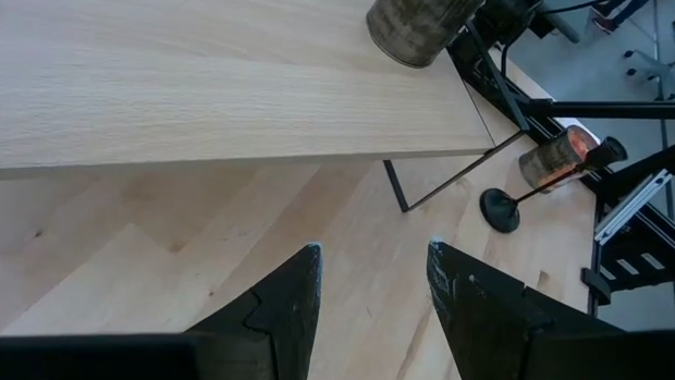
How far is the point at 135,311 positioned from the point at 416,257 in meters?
0.285

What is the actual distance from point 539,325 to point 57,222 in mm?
337

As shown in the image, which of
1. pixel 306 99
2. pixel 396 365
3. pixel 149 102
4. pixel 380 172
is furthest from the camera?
pixel 380 172

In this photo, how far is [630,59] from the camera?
3.591 metres

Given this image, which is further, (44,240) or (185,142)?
(44,240)

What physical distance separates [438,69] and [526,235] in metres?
0.309

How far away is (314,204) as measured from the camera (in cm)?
38.4

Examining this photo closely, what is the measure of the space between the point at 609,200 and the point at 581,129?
7.39 inches

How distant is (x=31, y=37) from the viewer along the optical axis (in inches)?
7.27

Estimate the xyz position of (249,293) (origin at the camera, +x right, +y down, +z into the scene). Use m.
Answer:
(-0.018, 0.021, 0.073)

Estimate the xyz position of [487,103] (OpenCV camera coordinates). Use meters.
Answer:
(0.265, -0.152, 0.623)

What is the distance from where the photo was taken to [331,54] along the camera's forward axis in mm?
281

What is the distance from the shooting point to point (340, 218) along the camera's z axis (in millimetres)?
389

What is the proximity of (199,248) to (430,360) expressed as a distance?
25.5cm

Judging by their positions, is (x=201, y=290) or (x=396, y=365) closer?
(x=201, y=290)

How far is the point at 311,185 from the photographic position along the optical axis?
39.2 cm

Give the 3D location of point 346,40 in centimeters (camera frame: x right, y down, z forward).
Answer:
(0.8, -12.5, 29.7)

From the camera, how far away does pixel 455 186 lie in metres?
0.492

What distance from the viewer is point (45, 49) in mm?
185

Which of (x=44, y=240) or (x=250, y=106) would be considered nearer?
(x=250, y=106)

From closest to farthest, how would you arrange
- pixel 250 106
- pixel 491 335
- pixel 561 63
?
pixel 491 335, pixel 250 106, pixel 561 63

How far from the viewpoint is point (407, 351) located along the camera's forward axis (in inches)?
13.87

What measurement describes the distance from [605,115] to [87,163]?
679 millimetres
